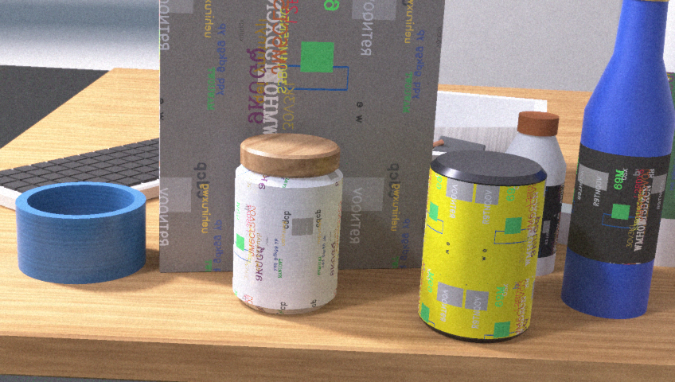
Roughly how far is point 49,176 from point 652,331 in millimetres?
529

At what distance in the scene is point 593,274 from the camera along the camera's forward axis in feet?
2.143

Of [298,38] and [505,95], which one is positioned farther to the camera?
[505,95]

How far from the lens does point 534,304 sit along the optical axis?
2.211 feet

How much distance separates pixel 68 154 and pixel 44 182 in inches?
6.56

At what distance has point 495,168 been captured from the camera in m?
0.595

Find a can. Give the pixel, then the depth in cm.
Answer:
(481,245), 58.5 cm

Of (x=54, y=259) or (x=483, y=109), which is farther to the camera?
(x=483, y=109)

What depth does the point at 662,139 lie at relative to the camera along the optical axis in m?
0.626

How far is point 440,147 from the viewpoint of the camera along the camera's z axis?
2.780ft

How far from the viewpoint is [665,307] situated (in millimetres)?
681

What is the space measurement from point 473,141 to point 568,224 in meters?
0.146

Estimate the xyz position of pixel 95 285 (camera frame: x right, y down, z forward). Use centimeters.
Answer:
(-16.9, 6.6, 66.5)

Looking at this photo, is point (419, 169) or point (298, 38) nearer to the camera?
point (298, 38)

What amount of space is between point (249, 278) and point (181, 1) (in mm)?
191

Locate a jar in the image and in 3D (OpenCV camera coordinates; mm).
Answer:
[287,223], at (-32, 21, 610)

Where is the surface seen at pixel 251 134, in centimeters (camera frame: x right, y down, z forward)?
(-6.1, -4.0, 67.6)

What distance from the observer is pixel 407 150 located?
70.2 centimetres

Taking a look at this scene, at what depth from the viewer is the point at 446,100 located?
1.046 meters
